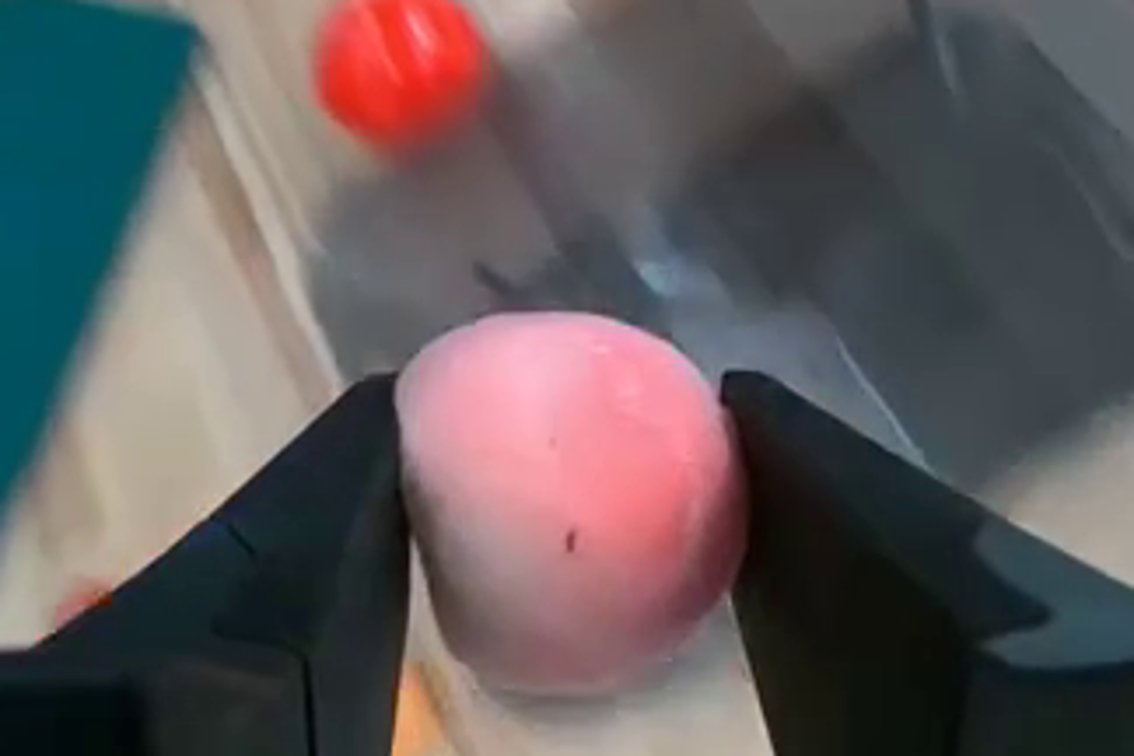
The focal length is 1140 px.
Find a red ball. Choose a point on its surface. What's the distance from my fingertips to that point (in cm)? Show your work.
Where the fingertips would meet: at (581, 424), depth ≈ 10.9 cm
Red ball: at (397, 47), depth ≈ 35.8 cm
Ahead = object depth − fingertip depth = 35.8 − 10.9 = 24.9 cm
Right of the fingertips ≈ -3.4 cm
Down from the fingertips ≈ -7.6 cm
Distance = √(ahead² + right² + down²) = √(24.9² + (-3.4)² + (-7.6)²) = 26.3 cm
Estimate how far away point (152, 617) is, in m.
0.06
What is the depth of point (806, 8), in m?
0.32
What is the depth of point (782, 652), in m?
0.09
